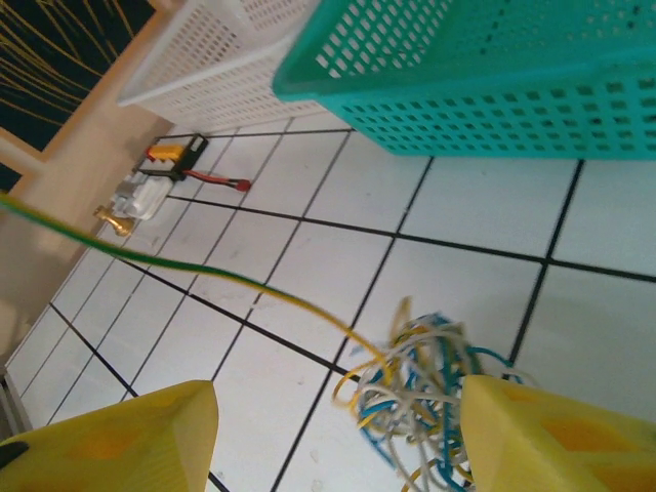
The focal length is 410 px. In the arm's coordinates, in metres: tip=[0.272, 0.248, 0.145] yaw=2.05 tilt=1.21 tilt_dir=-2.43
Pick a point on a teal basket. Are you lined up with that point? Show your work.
Teal basket: pixel (447, 77)
Going straight down, the gripper lands at: (456, 463)
Error right in the picture ≈ 0.046 m (measured in the arm's xy plane; from this camera angle, the point appears left of the landing spot)
Error up in the picture ≈ 0.137 m
Picture right, in the arm's axes = (cos(yaw), sin(yaw)) = (cos(2.05), sin(2.05)) = (-0.461, 0.887)
Picture up, in the arm's axes = (-sin(yaw), cos(yaw)) = (-0.887, -0.461)
Move = error right * picture right + error up * picture up = 0.046 * (-0.461, 0.887) + 0.137 * (-0.887, -0.461) = (-0.143, -0.022) m
New position = tip + move = (0.272, 0.248) + (-0.143, -0.022) = (0.129, 0.226) m
Distance to move = sqrt((-0.143)^2 + (-0.022)^2) = 0.145 m
Lined up (within 0.02 m)? 0.145 >= 0.02, so no
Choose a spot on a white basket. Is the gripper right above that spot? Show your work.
White basket: pixel (206, 74)
Going straight down, the gripper lands at: (456, 463)
Error right in the picture ≈ -0.140 m
Error up in the picture ≈ 0.325 m
Picture right, in the arm's axes = (cos(yaw), sin(yaw)) = (cos(2.05), sin(2.05)) = (-0.461, 0.887)
Picture up, in the arm's axes = (-sin(yaw), cos(yaw)) = (-0.887, -0.461)
Move = error right * picture right + error up * picture up = -0.140 * (-0.461, 0.887) + 0.325 * (-0.887, -0.461) = (-0.224, -0.274) m
New position = tip + move = (0.272, 0.248) + (-0.224, -0.274) = (0.048, -0.026) m
Distance to move = sqrt((-0.224)^2 + (-0.274)^2) = 0.354 m
Lined up (within 0.02 m)? 0.354 >= 0.02, so no
